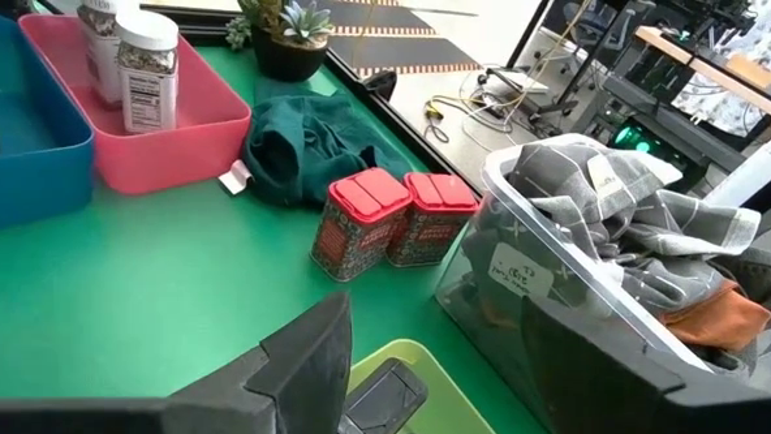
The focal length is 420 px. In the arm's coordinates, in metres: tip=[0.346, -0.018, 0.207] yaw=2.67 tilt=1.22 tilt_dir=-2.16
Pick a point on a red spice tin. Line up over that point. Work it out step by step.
Red spice tin: at (367, 201)
Going straight down, the gripper lands: below the picture
Offset right in the picture ≈ 0.001 m
Offset up in the picture ≈ 0.200 m
Picture right, in the arm's axes = (cos(yaw), sin(yaw)) = (cos(2.67), sin(2.67)) = (-0.891, 0.454)
Picture up, in the arm's axes = (-sin(yaw), cos(yaw)) = (-0.454, -0.891)
Move = offset right × picture right + offset up × picture up = 0.001 × (-0.891, 0.454) + 0.200 × (-0.454, -0.891) = (-0.092, -0.178) m
Target = tip + move = (0.346, -0.018) + (-0.092, -0.178) = (0.254, -0.196) m
Length of the move = √((-0.092)² + (-0.178)²) = 0.200 m
Already lined up (within 0.02 m)? 0.200 ≥ 0.02, so no
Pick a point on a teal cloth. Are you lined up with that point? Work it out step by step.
Teal cloth: at (313, 144)
Going straight down, the gripper lands: below the picture
Offset right in the picture ≈ -0.056 m
Offset up in the picture ≈ 0.326 m
Picture right, in the arm's axes = (cos(yaw), sin(yaw)) = (cos(2.67), sin(2.67)) = (-0.891, 0.454)
Picture up, in the arm's axes = (-sin(yaw), cos(yaw)) = (-0.454, -0.891)
Move = offset right × picture right + offset up × picture up = -0.056 × (-0.891, 0.454) + 0.326 × (-0.454, -0.891) = (-0.098, -0.316) m
Target = tip + move = (0.346, -0.018) + (-0.098, -0.316) = (0.248, -0.334) m
Length of the move = √((-0.098)² + (-0.316)²) = 0.331 m
Lined up (within 0.02 m)? 0.331 ≥ 0.02, so no
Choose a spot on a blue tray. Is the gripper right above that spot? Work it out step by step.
Blue tray: at (35, 176)
Going straight down, the gripper lands: below the picture
Offset right in the picture ≈ -0.224 m
Offset up in the picture ≈ 0.169 m
Picture right, in the arm's axes = (cos(yaw), sin(yaw)) = (cos(2.67), sin(2.67)) = (-0.891, 0.454)
Picture up, in the arm's axes = (-sin(yaw), cos(yaw)) = (-0.454, -0.891)
Move = offset right × picture right + offset up × picture up = -0.224 × (-0.891, 0.454) + 0.169 × (-0.454, -0.891) = (0.123, -0.252) m
Target = tip + move = (0.346, -0.018) + (0.123, -0.252) = (0.469, -0.270) m
Length of the move = √(0.123² + (-0.252)²) = 0.280 m
Lined up (within 0.02 m)? 0.280 ≥ 0.02, so no
